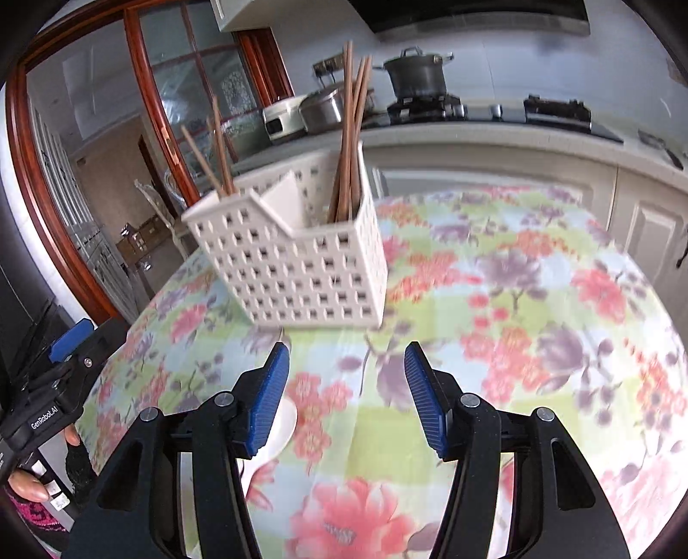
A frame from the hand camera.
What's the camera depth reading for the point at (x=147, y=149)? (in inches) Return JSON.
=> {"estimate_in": 144.7}
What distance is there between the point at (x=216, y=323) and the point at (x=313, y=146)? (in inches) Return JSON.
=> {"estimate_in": 27.9}
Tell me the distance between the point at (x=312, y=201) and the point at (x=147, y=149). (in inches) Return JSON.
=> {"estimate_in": 229.3}
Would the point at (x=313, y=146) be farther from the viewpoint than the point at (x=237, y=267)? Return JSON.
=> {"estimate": true}
